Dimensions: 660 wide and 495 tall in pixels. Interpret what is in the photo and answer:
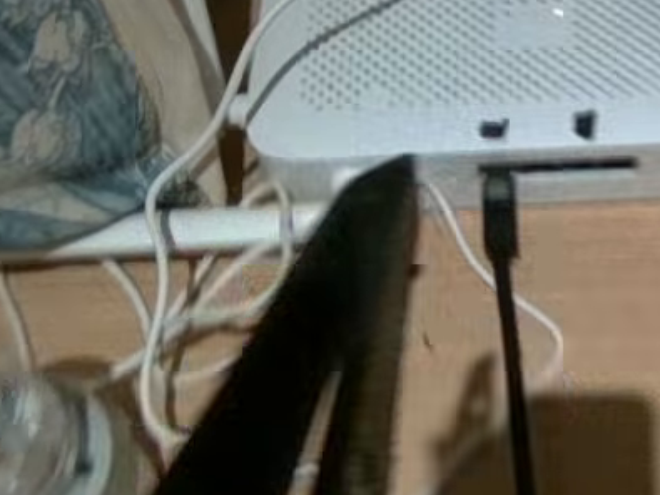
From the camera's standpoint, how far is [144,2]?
1.096ft

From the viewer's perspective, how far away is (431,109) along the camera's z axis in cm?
36.8

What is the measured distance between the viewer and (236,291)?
385 millimetres

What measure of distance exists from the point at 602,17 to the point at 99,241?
19.0 cm

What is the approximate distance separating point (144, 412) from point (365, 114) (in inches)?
4.70

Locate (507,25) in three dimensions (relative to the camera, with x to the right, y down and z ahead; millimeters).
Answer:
(62, -79, 378)

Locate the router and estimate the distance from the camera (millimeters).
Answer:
(520,47), 372 millimeters

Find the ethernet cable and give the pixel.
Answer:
[515, 375]

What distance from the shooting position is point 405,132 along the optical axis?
0.365 meters

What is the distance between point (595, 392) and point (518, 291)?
4.5 centimetres

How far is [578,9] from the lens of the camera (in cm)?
37.6

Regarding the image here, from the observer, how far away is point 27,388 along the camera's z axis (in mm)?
322

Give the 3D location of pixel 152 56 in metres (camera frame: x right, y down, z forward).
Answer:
(-0.053, -0.059, 0.348)

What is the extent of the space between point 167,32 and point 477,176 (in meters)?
0.109

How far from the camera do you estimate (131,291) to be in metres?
0.391

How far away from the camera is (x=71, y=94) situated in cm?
34.4
